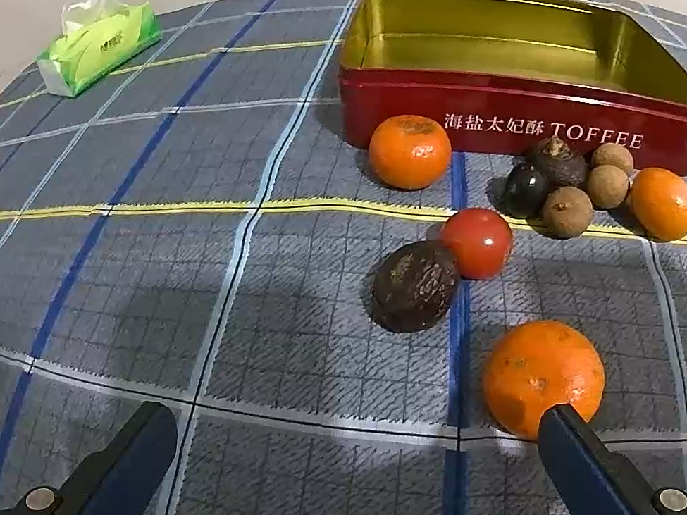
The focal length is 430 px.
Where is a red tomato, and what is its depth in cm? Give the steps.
Location: (476, 242)
Opposite edges: (461, 210), (498, 274)
Size in the image = √((498 - 461)² + (274 - 210)²) = 74 px
Real size ≈ 3.1 cm
Depth = focal length · real size / size in the image = 430 · 3.1 / 74 = 18.0 cm
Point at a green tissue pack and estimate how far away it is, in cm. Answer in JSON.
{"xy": [99, 39], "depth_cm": 35.6}
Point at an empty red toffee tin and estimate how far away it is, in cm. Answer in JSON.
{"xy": [524, 124], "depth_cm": 21.3}
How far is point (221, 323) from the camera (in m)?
0.184
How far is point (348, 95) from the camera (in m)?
0.219
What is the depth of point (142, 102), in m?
0.324
